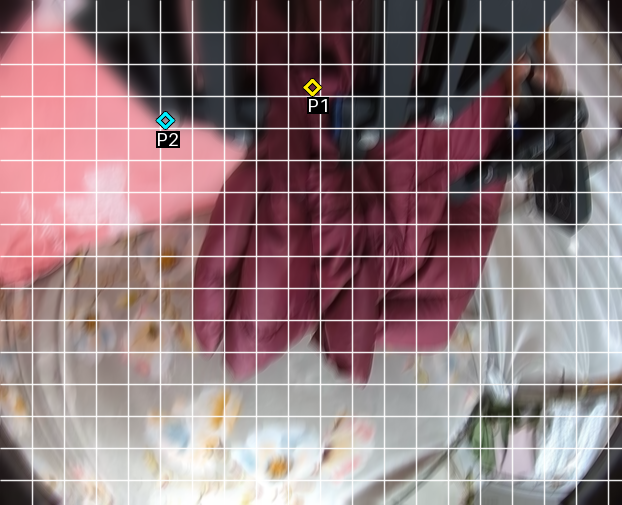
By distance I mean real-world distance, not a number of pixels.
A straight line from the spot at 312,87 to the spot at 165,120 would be 0.055 meters long.
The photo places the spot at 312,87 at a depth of 0.076 meters.
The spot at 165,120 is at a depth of 0.066 meters.
